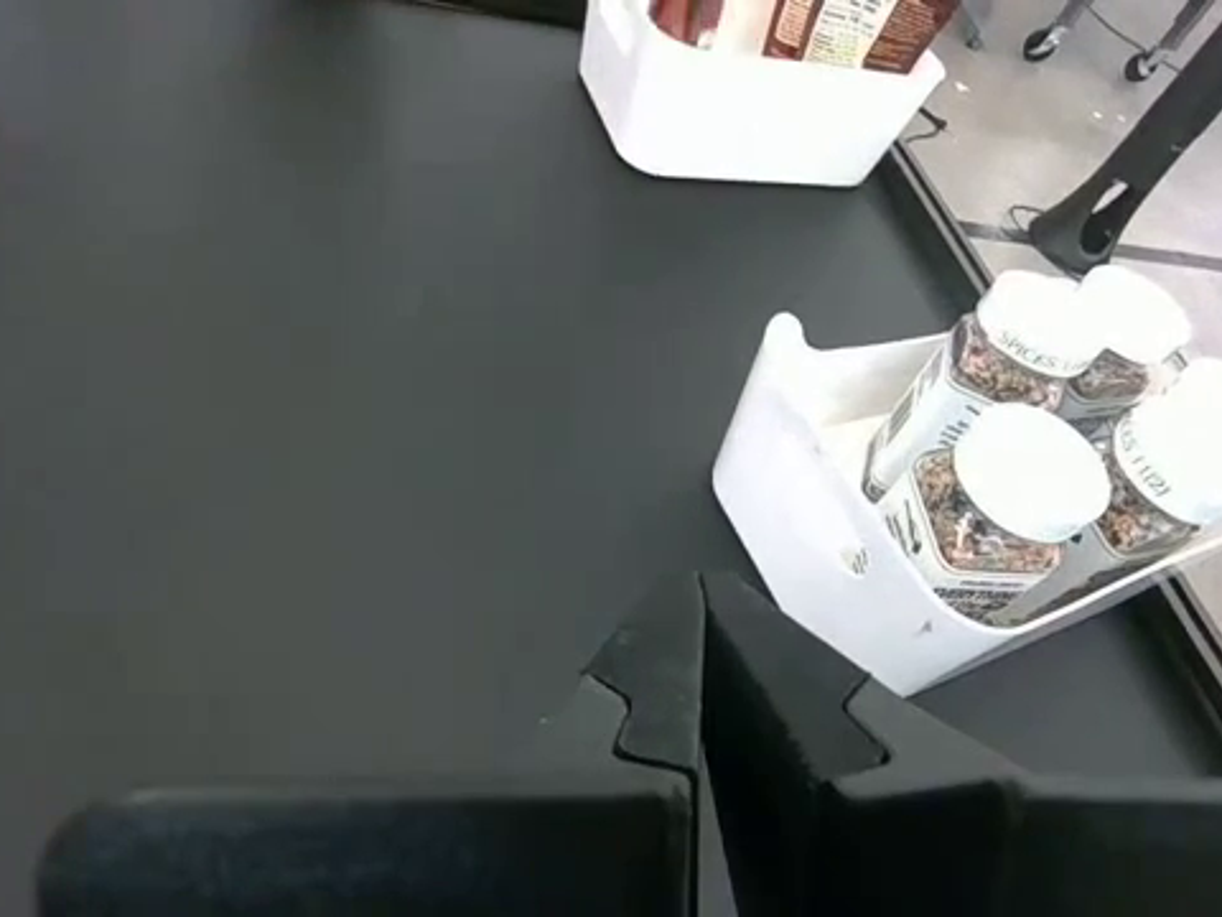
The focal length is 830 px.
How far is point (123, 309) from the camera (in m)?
0.33
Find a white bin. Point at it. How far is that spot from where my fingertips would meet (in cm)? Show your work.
Where the fingertips would meet: at (698, 604), depth ~ 10.9 cm
White bin: at (714, 115), depth ~ 46.2 cm
Forward = object depth - fingertip depth = 46.2 - 10.9 = 35.3 cm
Right of the fingertips ~ 4.3 cm
Down from the fingertips ~ -21.3 cm
Total distance = sqrt(forward**2 + right**2 + down**2) = sqrt(35.3**2 + 4.3**2 + (-21.3)**2) = 41.5 cm
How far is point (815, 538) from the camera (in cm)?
29.4
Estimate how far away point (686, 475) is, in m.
0.36
